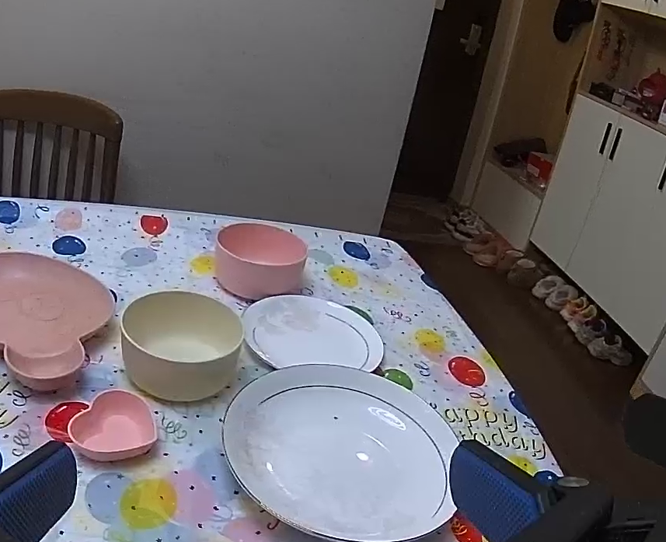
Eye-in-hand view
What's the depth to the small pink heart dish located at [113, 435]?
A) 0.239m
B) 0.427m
B
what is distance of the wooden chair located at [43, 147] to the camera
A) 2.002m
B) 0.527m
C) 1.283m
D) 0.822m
C
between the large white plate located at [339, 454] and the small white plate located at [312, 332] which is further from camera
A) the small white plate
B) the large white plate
A
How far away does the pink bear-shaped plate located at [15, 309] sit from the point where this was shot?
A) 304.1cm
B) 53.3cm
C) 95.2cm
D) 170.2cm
B
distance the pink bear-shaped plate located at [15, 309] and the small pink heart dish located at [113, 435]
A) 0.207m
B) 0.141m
A
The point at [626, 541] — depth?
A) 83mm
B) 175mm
A
